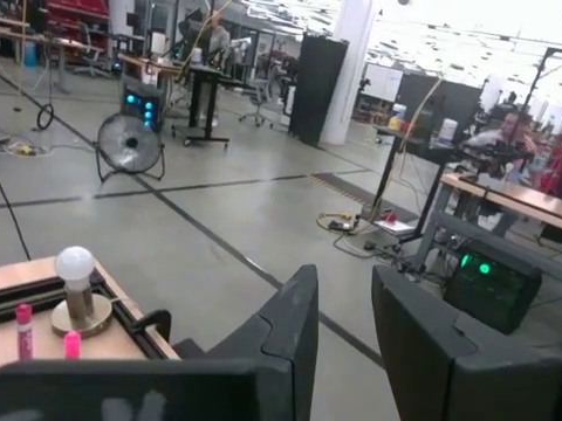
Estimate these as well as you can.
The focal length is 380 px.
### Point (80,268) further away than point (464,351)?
yes

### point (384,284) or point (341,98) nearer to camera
point (384,284)

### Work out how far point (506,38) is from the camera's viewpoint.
approx. 4165 mm

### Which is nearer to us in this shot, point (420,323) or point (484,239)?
point (420,323)

